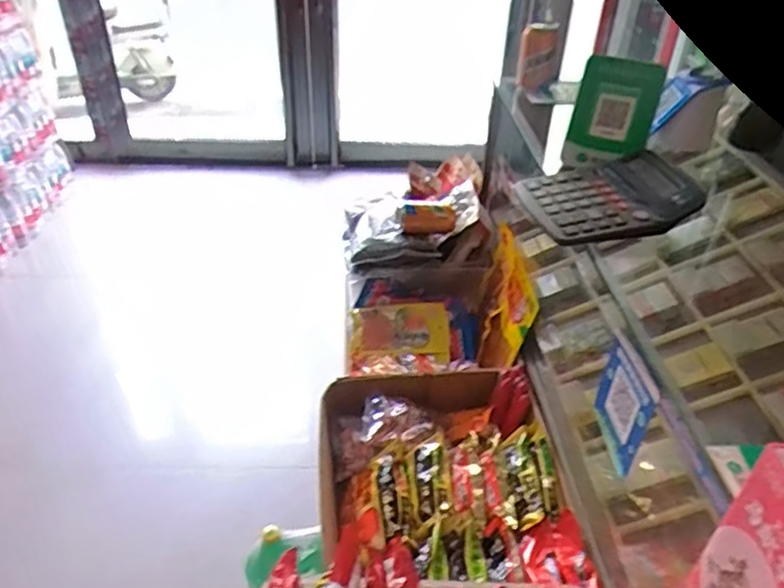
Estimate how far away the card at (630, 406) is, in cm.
68.6
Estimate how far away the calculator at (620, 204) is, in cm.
81.1
